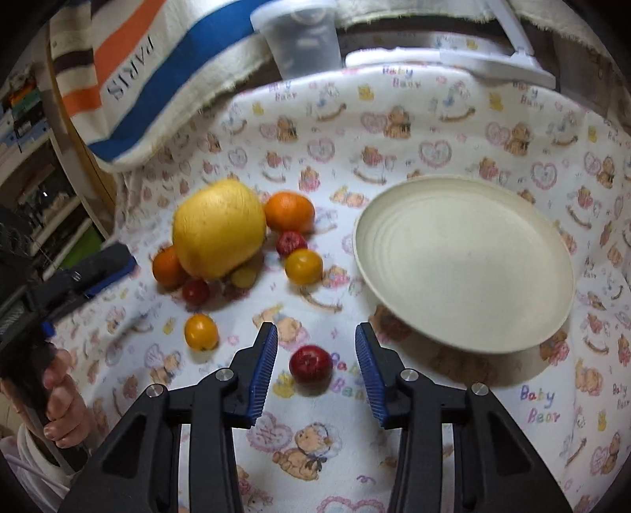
the cream plate at pixel column 465, row 260 camera depth - 16.7 centimeters.
the surface at column 327, row 440 distance from lens - 10.9 centimeters.
sensor-to-surface at column 249, row 112 distance - 24.9 centimeters.
the bear-print cloth at pixel column 433, row 118 depth estimate - 18.3 centimeters.
depth at the small red fruit at pixel column 311, row 364 - 12.8 centimeters.
range to the surface at column 465, row 336 - 12.6 centimeters.
depth to the surface at column 372, row 314 - 16.2 centimeters.
